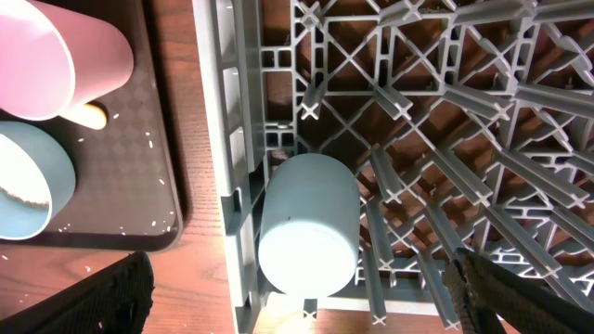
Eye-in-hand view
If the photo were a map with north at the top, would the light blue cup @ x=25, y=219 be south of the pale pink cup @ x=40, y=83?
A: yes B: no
A
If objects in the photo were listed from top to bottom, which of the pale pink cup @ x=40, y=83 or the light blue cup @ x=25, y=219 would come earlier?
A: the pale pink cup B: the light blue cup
A
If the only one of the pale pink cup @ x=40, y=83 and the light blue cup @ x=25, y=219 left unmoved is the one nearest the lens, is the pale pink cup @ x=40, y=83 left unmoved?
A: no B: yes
B
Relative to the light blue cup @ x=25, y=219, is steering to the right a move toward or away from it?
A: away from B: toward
A
